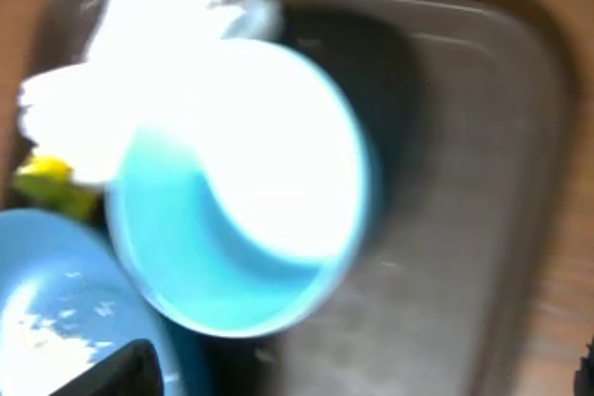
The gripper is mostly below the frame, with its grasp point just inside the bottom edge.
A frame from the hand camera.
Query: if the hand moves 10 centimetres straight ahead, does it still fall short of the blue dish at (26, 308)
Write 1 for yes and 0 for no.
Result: 1
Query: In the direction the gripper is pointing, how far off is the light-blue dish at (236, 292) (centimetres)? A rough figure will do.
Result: 14 centimetres forward.
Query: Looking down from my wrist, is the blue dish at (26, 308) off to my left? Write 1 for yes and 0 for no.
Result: 1
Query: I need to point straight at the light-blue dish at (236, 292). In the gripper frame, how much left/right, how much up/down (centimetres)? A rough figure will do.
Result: Go 6 centimetres to the left and 8 centimetres down.
